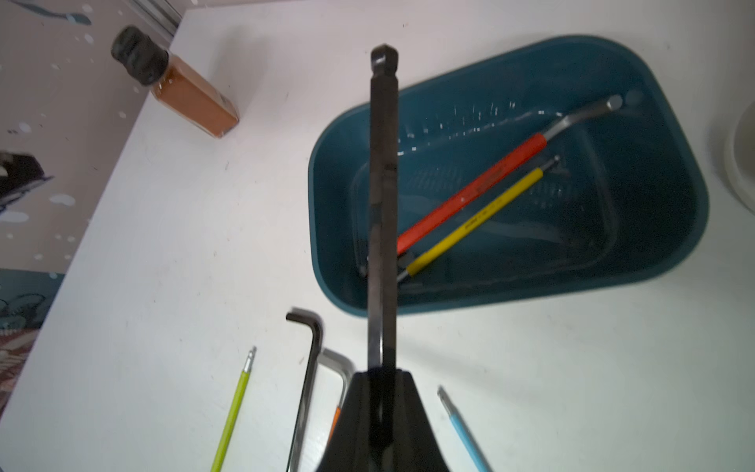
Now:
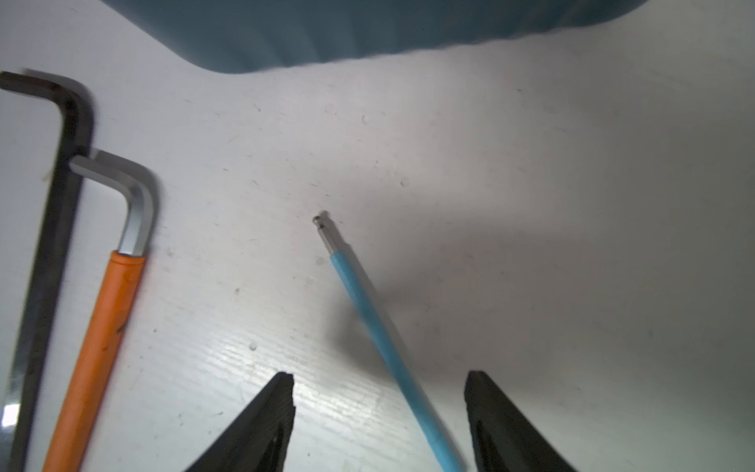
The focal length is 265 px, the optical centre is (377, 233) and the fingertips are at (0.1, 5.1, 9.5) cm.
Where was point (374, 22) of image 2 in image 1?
[457, 293]
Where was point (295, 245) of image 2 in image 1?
[428, 407]
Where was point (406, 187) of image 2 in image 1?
[486, 373]
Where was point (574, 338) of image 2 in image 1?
out of view
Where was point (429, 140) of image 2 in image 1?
[497, 346]
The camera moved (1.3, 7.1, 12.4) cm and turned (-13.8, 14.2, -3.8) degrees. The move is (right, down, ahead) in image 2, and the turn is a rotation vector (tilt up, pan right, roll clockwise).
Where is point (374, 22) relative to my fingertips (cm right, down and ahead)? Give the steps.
Same point in image 1: (457, 293)
Lens distortion: small, but non-square pixels can throw off triangulation
Depth by eye ≈ 9.9 cm
Right of the camera ≈ -0.1 cm
Down from the camera ≈ -7.3 cm
From the fingertips = (right, down, depth) - fingertips = (-0.1, -7.3, 9.9) - (0.1, 5.1, 9.5) = (-0.2, -12.4, 0.4) cm
Would closing now pinch that exact spot? no
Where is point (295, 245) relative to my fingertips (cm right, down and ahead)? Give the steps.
Same point in image 1: (428, 407)
Lens distortion: small, but non-square pixels can throw off triangulation
Depth by eye ≈ 11.9 cm
Right of the camera = (x - centre x) * depth / focal length = (295 - 377) * 11.9 / 265 = -3.7 cm
Down from the camera = (y - centre y) * depth / focal length = (245 - 233) * 11.9 / 265 = 0.5 cm
From the fingertips = (right, down, depth) - fingertips = (-3.7, 0.5, 11.9) - (0.1, 5.1, 9.5) = (-3.8, -4.6, 2.4) cm
Would closing now pinch that exact spot? no
